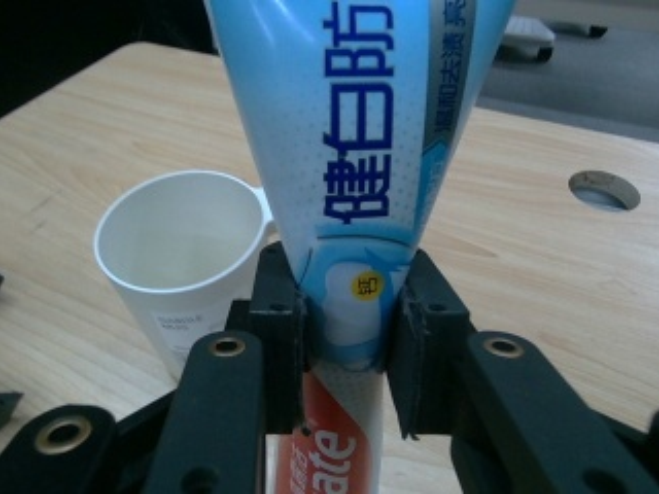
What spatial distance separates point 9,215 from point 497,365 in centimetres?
39.4

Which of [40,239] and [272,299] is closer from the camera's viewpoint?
[272,299]

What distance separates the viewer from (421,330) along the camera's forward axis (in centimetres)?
7.5

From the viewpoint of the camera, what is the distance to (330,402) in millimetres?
91

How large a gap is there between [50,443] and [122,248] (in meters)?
0.17

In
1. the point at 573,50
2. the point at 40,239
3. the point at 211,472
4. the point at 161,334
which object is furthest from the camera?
the point at 573,50

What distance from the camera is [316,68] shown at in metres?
0.06

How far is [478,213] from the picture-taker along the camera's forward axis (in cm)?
34.2

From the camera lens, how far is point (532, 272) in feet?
0.99

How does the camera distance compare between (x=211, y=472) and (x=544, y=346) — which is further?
(x=544, y=346)

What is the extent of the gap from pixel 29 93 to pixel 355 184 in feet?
5.53

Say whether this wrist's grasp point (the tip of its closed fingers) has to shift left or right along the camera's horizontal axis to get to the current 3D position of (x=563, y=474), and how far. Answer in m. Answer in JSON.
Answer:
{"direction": "right", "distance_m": 0.023}

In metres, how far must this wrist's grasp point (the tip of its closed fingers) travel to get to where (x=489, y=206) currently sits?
0.27

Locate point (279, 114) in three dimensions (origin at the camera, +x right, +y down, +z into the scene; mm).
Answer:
(-8, -20, 67)

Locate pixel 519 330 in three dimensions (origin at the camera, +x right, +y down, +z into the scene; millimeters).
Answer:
(113, 50, 273)

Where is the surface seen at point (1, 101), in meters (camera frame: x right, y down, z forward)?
(-1.006, -0.445, 1.301)

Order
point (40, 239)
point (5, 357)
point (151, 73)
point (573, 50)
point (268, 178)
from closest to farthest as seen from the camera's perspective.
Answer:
point (268, 178) → point (5, 357) → point (40, 239) → point (151, 73) → point (573, 50)

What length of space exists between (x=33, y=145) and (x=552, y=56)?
1936mm

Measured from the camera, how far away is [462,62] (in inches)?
2.57

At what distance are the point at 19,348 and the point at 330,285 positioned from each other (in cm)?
27.5

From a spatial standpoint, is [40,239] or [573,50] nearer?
[40,239]

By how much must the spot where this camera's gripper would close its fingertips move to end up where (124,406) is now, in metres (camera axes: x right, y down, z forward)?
(-0.118, 0.084, 0.133)

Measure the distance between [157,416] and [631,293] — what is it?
312mm

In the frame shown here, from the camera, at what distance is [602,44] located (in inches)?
74.10

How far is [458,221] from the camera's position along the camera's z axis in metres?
0.34

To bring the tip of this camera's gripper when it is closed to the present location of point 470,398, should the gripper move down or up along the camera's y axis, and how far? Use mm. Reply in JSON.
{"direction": "down", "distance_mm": 17}

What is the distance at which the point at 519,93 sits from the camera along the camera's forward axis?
1.62 meters
